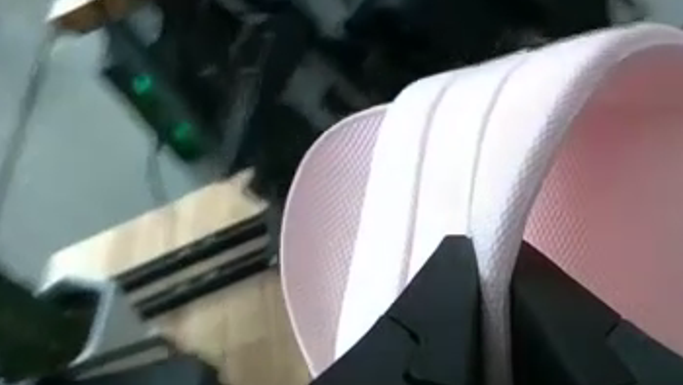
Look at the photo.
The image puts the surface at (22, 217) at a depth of 110.2 inches.
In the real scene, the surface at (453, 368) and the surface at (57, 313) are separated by 24.8 inches, point to point.
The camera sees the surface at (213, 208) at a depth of 34.4 inches.
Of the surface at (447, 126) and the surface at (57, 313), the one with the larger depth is the surface at (57, 313).
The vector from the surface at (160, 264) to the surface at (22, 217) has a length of 87.7 inches.
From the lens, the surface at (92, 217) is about 102.0 inches away.
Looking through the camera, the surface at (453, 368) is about 2.5 inches away.
